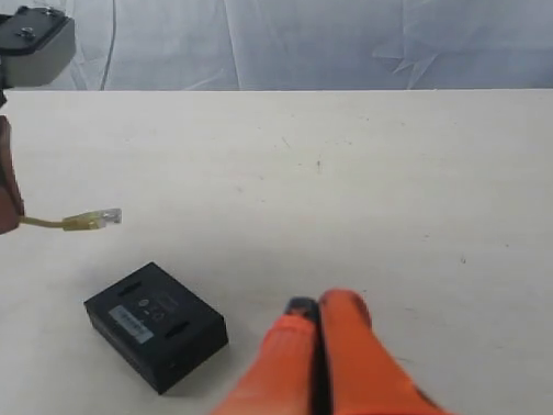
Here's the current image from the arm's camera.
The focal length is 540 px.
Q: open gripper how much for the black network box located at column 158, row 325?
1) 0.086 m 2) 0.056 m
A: 2
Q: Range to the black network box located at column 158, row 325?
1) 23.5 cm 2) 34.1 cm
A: 2
